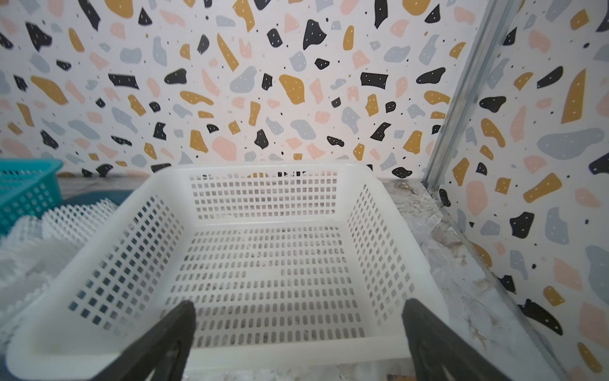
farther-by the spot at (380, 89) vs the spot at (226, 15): 56 mm.
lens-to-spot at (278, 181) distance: 363 mm.
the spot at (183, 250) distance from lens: 345 mm.
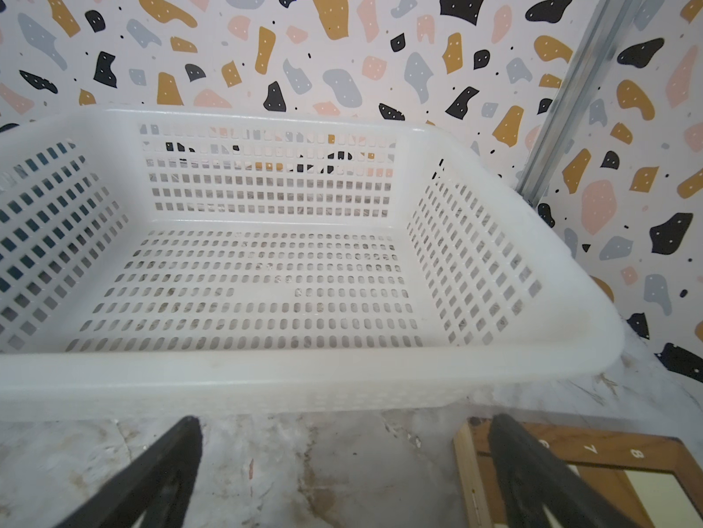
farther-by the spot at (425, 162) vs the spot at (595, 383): 77 mm.
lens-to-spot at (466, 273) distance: 213 mm.
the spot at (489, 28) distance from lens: 368 mm.
